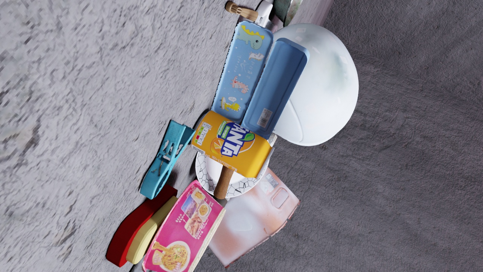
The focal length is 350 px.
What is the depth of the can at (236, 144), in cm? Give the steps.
Edge pixels: (196, 125), (264, 162)
Physical span across the view ≈ 14.2 cm
Span in the image = √((264 - 196)² + (162 - 125)²) = 77 px
Distance from the camera = focal length · physical span / span in the image = 350 · 14.2 / 77 = 64.5 cm
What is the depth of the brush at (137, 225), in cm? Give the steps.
Edge pixels: (166, 184), (117, 266)
Physical span across the view ≈ 15.8 cm
Span in the image = √((166 - 117)² + (266 - 184)²) = 96 px
Distance from the camera = focal length · physical span / span in the image = 350 · 15.8 / 96 = 57.6 cm
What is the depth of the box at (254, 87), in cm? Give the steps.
Edge pixels: (285, 38), (242, 126)
Physical span across the view ≈ 16.9 cm
Span in the image = √((285 - 242)² + (126 - 38)²) = 98 px
Distance from the camera = focal length · physical span / span in the image = 350 · 16.9 / 98 = 60.4 cm
